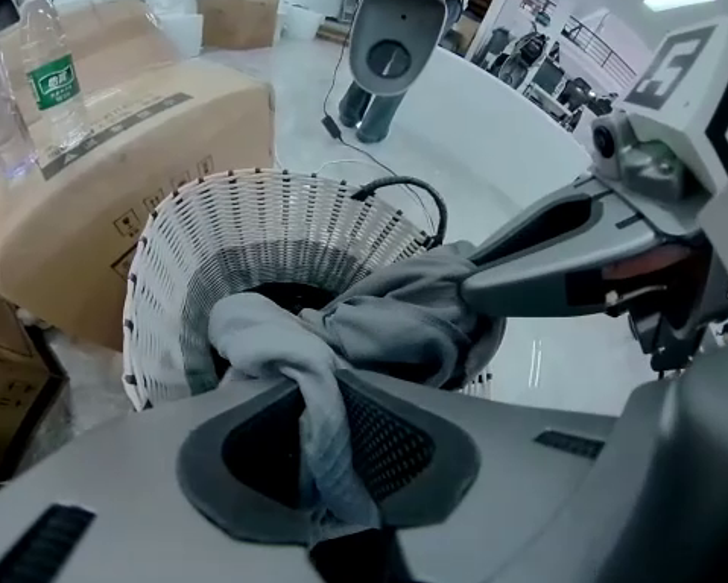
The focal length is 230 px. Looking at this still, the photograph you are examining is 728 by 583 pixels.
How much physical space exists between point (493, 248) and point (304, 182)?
0.246m

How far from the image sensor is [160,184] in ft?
0.719

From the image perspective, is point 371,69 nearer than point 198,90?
No

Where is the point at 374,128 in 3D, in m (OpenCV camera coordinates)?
(0.082, -0.826, 1.002)

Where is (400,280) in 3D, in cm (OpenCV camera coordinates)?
(2.4, -0.7, 14.9)

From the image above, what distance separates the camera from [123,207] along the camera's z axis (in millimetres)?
183

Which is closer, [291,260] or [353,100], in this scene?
[291,260]

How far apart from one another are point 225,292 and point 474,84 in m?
1.583

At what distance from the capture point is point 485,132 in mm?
1138

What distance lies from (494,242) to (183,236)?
0.336 m

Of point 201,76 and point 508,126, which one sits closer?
point 201,76

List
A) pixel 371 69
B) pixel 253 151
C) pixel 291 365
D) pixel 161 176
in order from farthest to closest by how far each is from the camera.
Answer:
pixel 371 69
pixel 253 151
pixel 161 176
pixel 291 365

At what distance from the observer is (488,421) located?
63 millimetres

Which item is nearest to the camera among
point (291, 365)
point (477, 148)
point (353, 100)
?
point (291, 365)

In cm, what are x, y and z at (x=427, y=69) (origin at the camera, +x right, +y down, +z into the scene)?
(43.7, -126.3, 97.3)

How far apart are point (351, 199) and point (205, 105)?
268 mm

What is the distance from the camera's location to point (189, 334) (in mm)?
281

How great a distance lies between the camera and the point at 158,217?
0.183m

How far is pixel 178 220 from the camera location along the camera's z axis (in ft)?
0.713

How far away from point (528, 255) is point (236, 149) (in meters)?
0.451

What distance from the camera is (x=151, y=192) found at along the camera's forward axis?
0.212 metres

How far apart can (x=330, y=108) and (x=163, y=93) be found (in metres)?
1.272

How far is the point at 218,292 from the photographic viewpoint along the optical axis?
14.80 inches
